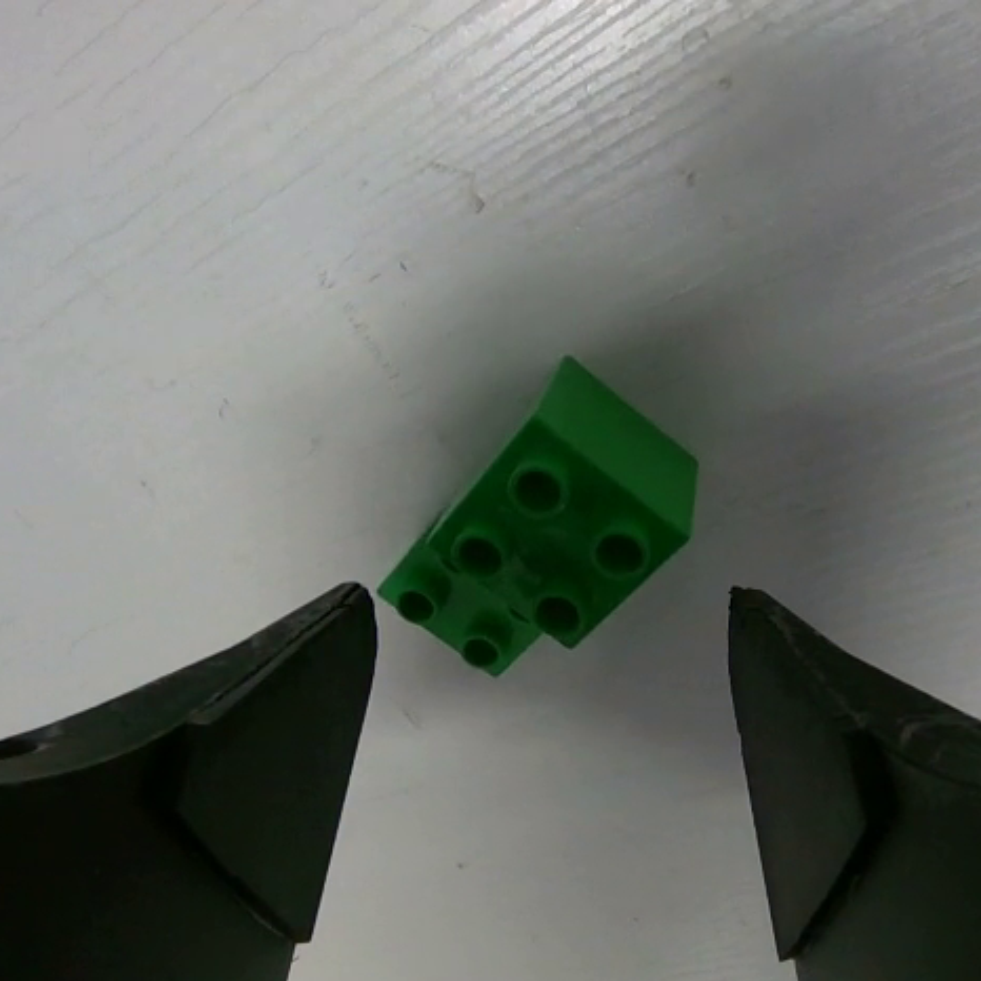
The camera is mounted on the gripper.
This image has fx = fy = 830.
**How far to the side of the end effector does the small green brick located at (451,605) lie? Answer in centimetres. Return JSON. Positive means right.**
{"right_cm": -2.0}

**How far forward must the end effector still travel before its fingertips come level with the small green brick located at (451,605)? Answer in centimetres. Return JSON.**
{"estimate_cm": 0.8}

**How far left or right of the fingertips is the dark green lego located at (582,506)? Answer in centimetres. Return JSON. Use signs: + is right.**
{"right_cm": 0.6}

